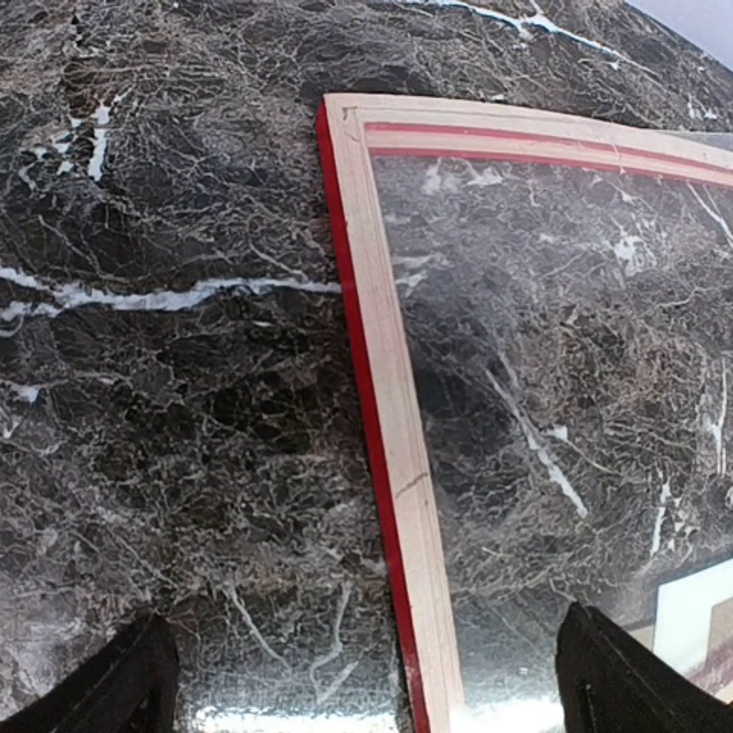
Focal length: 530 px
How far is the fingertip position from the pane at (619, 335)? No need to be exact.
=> Around 0.21 metres to the pane at (619, 335).
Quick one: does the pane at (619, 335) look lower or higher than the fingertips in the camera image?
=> The pane at (619, 335) is higher in the camera image.
